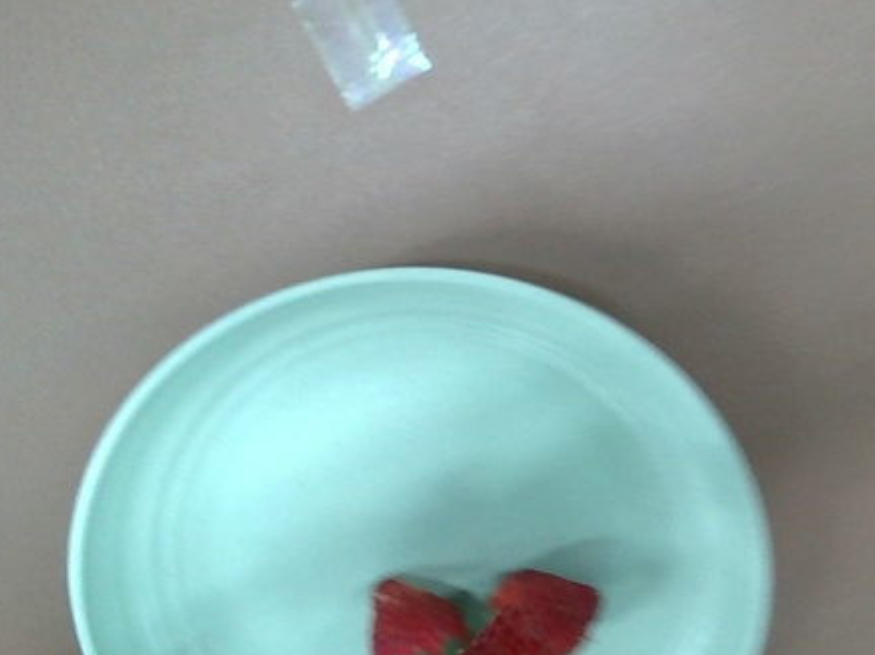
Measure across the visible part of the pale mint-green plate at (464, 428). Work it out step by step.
Actual size ≈ 18.8 cm
Edges: (71, 547), (759, 501)
Apparent size = sqrt((759 - 71)^2 + (547 - 501)^2) = 690 px
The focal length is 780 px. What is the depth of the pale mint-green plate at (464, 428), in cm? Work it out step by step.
Distance = focal length * actual size / apparent size = 780 * 18.8 / 690 = 21.3 cm
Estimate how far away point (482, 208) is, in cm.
21.6
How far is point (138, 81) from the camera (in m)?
0.202
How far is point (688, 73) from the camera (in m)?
0.208
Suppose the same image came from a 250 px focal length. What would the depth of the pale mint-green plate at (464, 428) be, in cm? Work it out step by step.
Distance = focal length * actual size / apparent size = 250 * 18.8 / 690 = 6.8 cm
